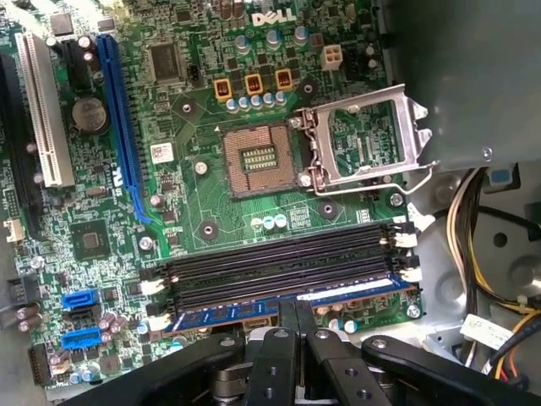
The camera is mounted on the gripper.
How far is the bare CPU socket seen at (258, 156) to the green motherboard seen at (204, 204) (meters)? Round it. 0.04 m.
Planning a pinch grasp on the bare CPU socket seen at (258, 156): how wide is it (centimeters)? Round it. 4 cm.
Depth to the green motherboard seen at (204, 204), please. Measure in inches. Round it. 8 in.
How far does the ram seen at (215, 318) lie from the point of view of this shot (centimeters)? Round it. 18 cm.
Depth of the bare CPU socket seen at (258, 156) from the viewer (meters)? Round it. 0.20 m.
